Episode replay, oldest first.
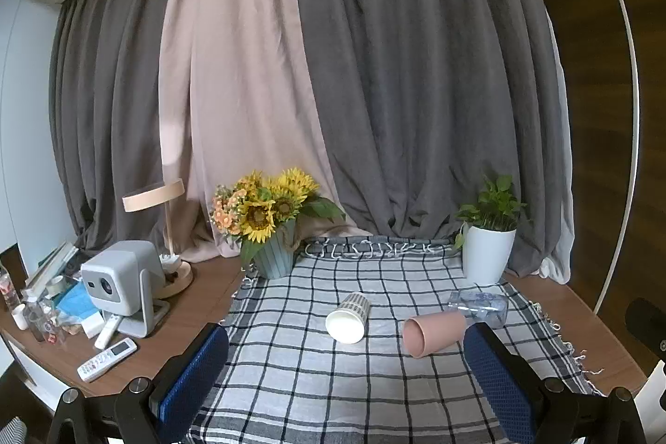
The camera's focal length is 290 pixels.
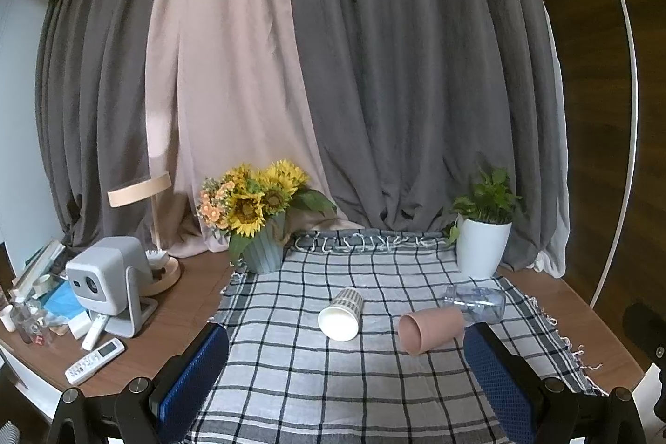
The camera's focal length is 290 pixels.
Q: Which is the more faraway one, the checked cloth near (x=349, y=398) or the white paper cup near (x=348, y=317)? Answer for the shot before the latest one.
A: the white paper cup
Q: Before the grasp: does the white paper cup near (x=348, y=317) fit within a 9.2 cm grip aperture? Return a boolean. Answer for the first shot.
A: true
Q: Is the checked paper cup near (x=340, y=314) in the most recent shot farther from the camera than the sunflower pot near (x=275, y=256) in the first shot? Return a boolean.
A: false
